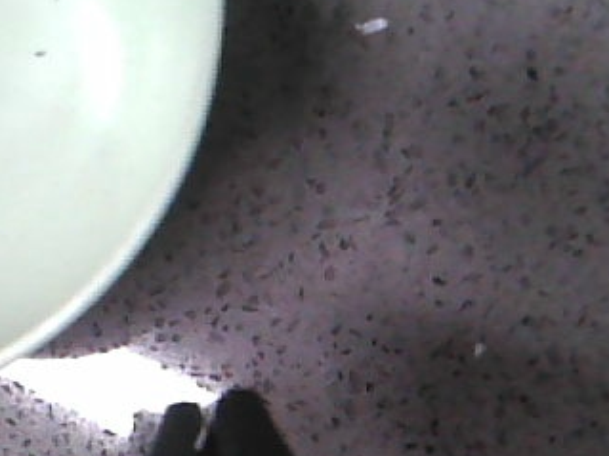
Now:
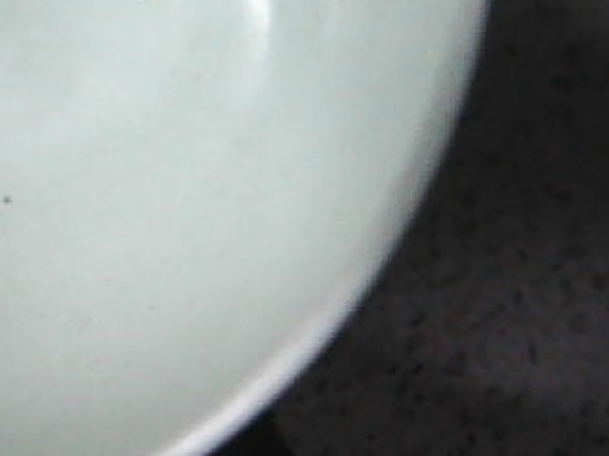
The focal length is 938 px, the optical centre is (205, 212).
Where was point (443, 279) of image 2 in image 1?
[243, 245]
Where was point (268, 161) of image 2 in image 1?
[115, 160]
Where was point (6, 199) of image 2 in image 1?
out of view
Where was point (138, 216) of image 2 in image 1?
[28, 201]
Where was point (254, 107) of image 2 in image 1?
[109, 126]
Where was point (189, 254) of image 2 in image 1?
[61, 223]
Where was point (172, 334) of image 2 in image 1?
[45, 269]
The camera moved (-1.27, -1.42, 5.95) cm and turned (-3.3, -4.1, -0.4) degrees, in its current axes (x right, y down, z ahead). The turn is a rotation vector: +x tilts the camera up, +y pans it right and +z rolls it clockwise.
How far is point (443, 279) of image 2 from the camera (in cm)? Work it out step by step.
Same point in image 1: (243, 245)
Lens distortion: small
Without the rotation = (243, 245) rotated by (3.3, 4.1, 0.4) degrees = (310, 191)
Disparity in x = 310 − 443 = -133 px
Pixels from centre = 310 − 205 = 105 px
Depth = (focal length × move right − pixels from centre × move ahead) ÷ disparity = (938 × (-1.27) − 105 × 5.95) ÷ (-133) = (-1191.26 − 624.75) ÷ (-133) = -1816.01 ÷ (-133) = 13.7 cm
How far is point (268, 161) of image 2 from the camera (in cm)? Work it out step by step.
Same point in image 1: (115, 160)
Lens distortion: small
Without the rotation = (115, 160) rotated by (3.3, 4.1, 0.4) degrees = (183, 105)
Disparity in x = 183 − 268 = -85 px
Pixels from centre = 183 − 205 = -22 px
Depth = (focal length × move right − pixels from centre × move ahead) ÷ disparity = (938 × (-1.27) − (-22) × 5.95) ÷ (-85) = (-1191.26 − (-130.9)) ÷ (-85) = -1060.36 ÷ (-85) = 12.5 cm
